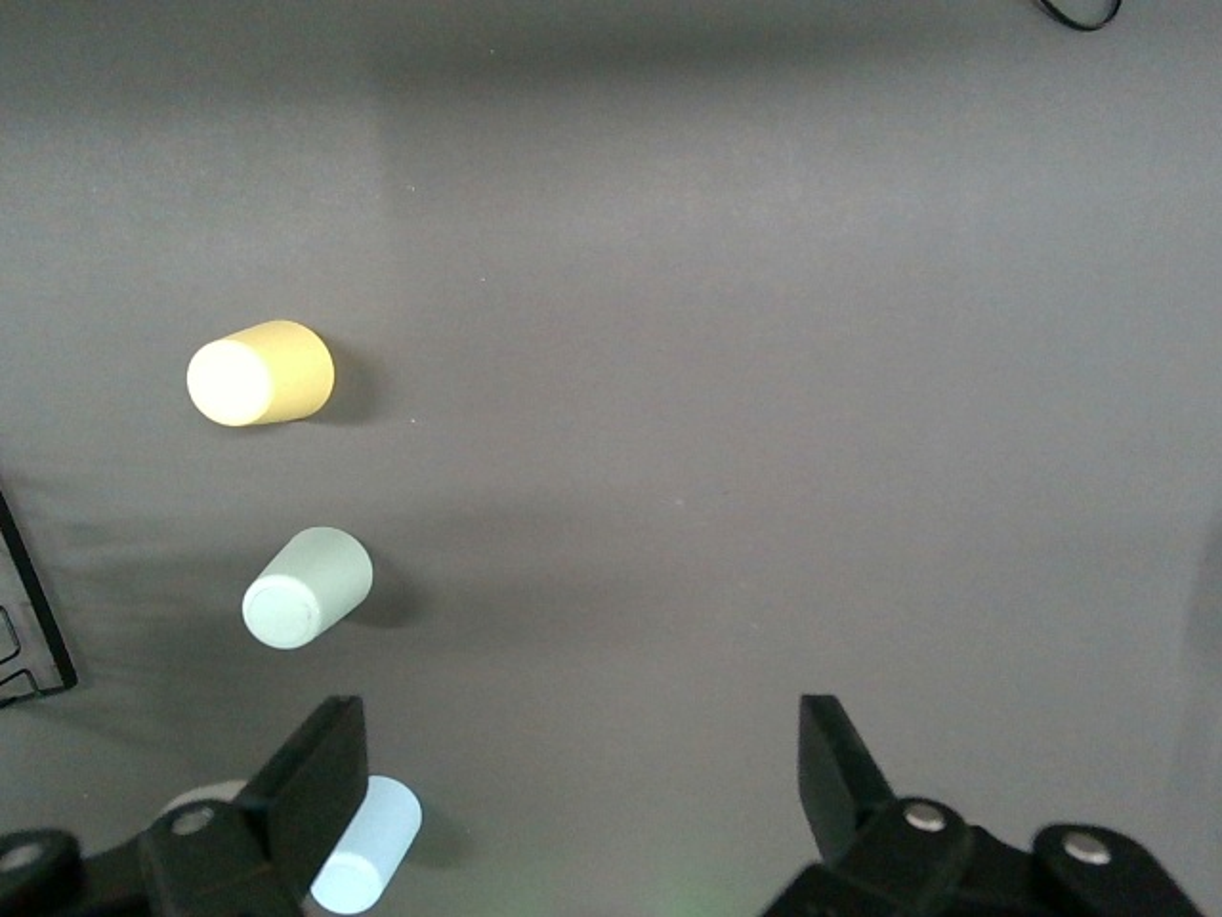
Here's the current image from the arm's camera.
the grey-green cup @ (304, 587) estimated length ... 0.106 meters
the grey-green cup @ (304, 587) est. width ... 0.065 meters
the yellow cup @ (256, 373) distance from the blue cup @ (367, 847) ... 0.373 meters
